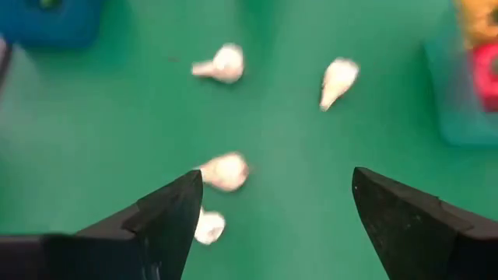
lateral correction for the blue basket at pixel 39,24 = left by 28.2 centimetres
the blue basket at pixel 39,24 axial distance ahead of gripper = 25.6 centimetres
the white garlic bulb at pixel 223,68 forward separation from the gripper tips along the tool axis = 24.3 centimetres
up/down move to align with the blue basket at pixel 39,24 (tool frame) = up by 8.2 centimetres
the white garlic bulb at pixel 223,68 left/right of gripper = left
